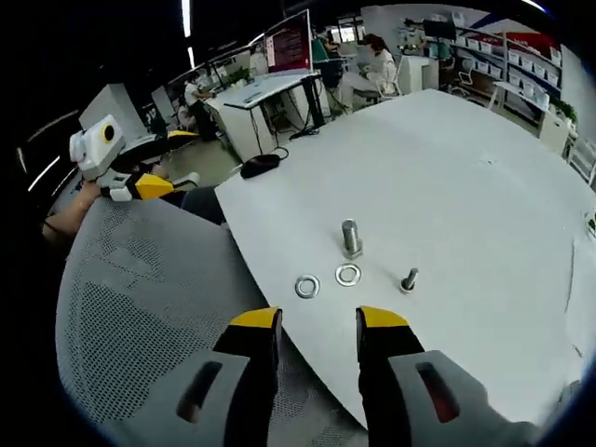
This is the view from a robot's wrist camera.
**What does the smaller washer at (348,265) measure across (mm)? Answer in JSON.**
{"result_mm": 35}

